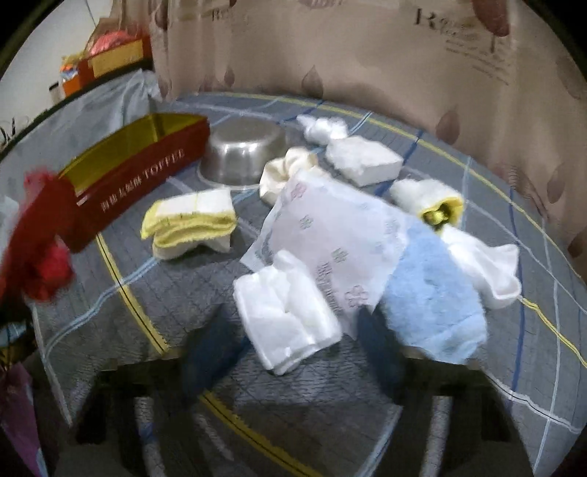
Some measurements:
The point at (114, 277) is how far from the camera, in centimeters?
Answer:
14.4 cm
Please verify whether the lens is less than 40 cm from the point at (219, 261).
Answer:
yep
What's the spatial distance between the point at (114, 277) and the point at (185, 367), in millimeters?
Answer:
134 mm
